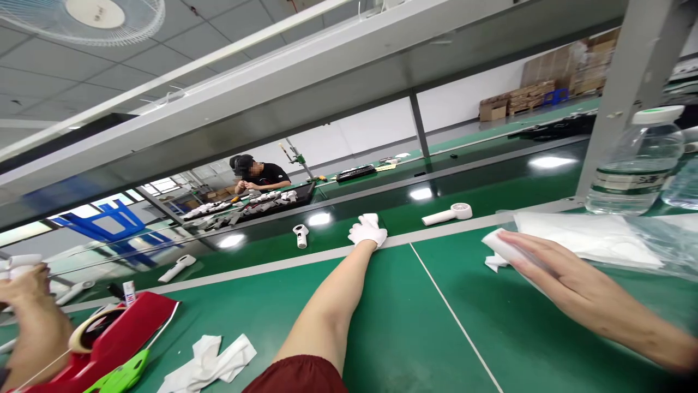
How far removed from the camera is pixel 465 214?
435 mm

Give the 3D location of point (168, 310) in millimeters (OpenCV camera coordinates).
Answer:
(-433, 373, 421)

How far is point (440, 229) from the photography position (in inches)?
16.35

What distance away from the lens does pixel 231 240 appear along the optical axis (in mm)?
4065

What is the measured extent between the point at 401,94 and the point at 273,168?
131.8 cm

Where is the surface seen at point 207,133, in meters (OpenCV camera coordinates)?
(-0.926, -0.572, 1.163)

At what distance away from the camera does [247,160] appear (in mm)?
1544

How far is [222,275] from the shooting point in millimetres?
470

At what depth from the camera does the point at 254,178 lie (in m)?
1.688

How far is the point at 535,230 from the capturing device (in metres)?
0.332

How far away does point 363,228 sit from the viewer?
46.3 cm

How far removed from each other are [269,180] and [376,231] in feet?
5.296

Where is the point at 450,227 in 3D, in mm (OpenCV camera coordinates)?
(257, 100, 411)

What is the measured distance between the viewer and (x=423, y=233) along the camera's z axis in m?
0.420
